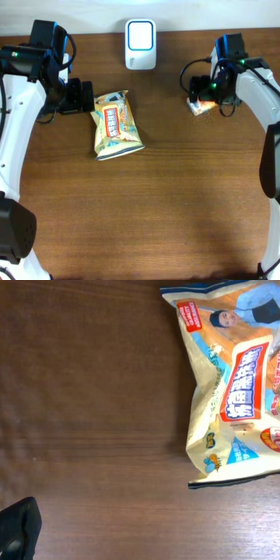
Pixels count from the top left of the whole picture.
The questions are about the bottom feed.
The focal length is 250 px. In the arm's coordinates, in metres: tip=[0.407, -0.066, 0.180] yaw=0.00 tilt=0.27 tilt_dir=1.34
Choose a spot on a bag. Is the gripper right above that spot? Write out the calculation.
Bag: pixel (250, 382)
Where the gripper would land: (155, 418)
Gap right in the image ≈ 0.093 m
Gap up in the image ≈ 0.042 m
Image right, in the arm's axes = (cos(yaw), sin(yaw)) = (cos(0.00), sin(0.00)) = (1.000, 0.000)
Image up, in the arm's axes = (-sin(yaw), cos(yaw)) = (0.000, 1.000)
Move = gap right · image right + gap up · image up = 0.093 · (1.000, 0.000) + 0.042 · (0.000, 1.000) = (0.093, 0.042) m
Target = tip + move = (0.407, -0.066) + (0.093, 0.042) = (0.500, -0.024) m
Distance to move = √(0.093² + 0.042²) = 0.102 m
Lined up (within 0.02 m)? 0.102 ≥ 0.02, so no
